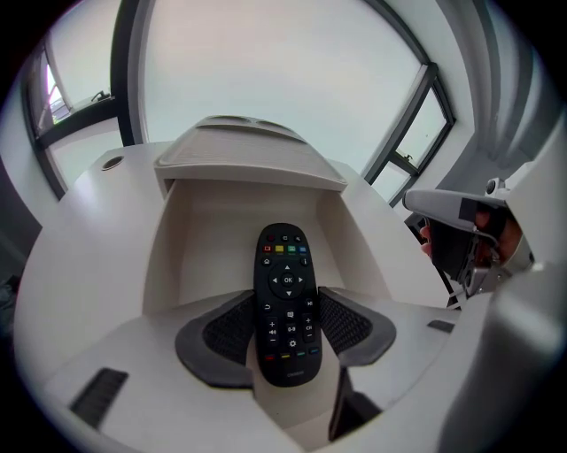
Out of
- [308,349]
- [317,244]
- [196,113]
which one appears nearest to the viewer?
[308,349]

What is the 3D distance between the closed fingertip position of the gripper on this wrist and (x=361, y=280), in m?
0.074

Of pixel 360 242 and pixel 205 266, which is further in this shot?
pixel 360 242

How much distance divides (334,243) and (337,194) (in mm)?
61

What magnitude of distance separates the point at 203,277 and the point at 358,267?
0.495ft

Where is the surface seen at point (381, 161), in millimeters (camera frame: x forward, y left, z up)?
(912, -810, 542)

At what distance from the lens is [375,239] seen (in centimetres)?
23.8

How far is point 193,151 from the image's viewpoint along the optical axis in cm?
10.3

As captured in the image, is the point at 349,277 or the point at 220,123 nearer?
the point at 349,277

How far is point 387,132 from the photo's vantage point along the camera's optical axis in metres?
0.776

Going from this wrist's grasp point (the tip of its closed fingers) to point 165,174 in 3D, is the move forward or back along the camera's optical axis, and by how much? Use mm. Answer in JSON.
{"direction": "back", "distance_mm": 29}

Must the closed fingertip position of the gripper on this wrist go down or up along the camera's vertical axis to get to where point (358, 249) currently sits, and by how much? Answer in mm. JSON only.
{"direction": "up", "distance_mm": 29}

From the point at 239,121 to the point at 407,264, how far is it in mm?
447

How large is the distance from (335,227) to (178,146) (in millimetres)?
200

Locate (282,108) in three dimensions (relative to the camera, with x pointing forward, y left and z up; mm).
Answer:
(555, 12, 605)

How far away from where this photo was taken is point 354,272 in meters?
0.132

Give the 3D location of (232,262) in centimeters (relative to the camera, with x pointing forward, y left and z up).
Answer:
(11.9, 4.9, -3.4)

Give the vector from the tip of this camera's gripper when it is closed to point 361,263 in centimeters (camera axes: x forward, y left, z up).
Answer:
(1.6, -7.2, 1.4)

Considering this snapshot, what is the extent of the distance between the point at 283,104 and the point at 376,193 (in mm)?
615

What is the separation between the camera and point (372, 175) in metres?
1.014

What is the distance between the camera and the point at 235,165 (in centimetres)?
9.8

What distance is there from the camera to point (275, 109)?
552mm

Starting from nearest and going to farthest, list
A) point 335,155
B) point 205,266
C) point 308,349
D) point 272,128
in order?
point 308,349, point 205,266, point 272,128, point 335,155

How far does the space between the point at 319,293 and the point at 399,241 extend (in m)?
0.307

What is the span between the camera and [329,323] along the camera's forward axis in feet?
0.250

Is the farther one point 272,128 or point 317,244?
point 272,128

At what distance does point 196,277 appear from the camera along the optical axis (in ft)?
0.326
